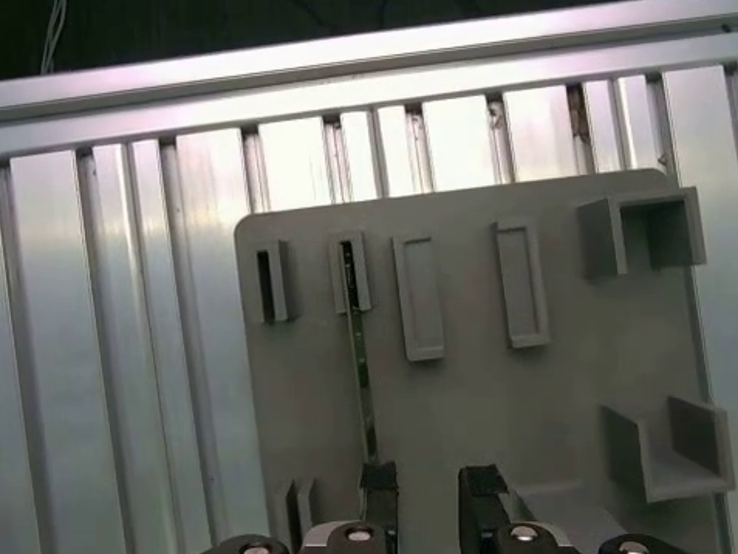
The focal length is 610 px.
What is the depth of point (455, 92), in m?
0.29
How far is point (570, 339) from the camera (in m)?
0.29
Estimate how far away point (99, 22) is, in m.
1.14
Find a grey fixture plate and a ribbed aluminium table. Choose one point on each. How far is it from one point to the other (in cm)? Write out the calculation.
Grey fixture plate: pixel (550, 406), depth ≈ 28.5 cm
Ribbed aluminium table: pixel (53, 373), depth ≈ 28.9 cm
Difference in the image plane ≈ 23.5 cm
Depth difference = 28.9 − 28.5 = 0.4 cm
Distance = √(difference in the image plane² + depth difference²) = √(23.5² + 0.4²) = 23.5 cm
